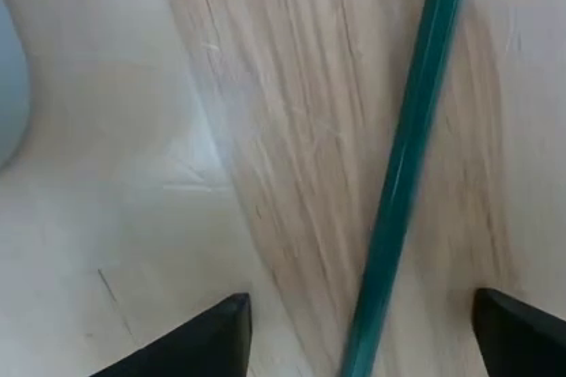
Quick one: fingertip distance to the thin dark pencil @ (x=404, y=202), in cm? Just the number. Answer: 3.0
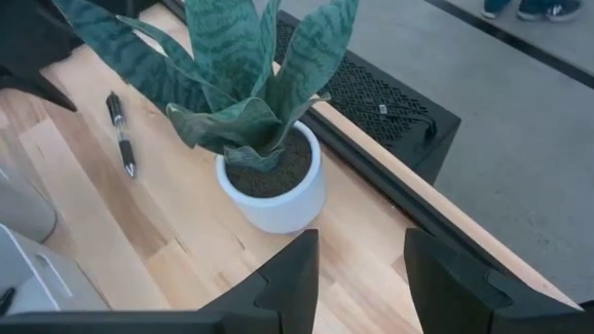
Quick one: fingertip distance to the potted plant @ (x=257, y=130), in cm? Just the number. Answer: 13.4
